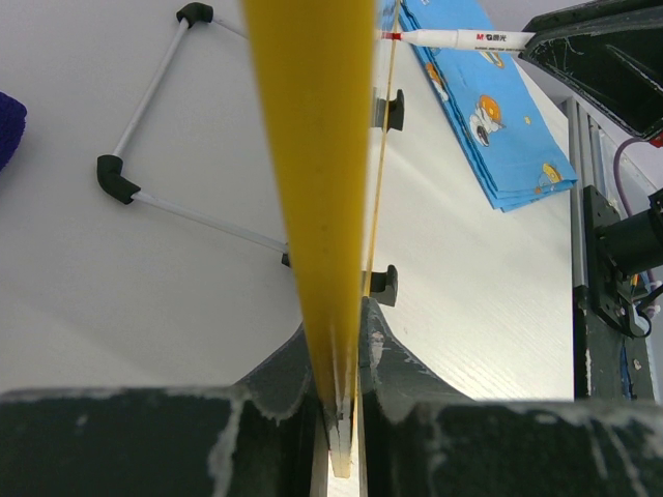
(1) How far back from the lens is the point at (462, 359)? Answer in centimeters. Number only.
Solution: 31.2
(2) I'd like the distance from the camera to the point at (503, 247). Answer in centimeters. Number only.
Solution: 40.2
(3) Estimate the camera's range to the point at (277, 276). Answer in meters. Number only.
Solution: 0.255
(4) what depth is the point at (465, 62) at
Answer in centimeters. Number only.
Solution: 47.8
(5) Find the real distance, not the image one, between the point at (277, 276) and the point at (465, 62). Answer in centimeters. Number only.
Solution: 35.8
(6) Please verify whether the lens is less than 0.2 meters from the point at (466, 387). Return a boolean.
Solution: false
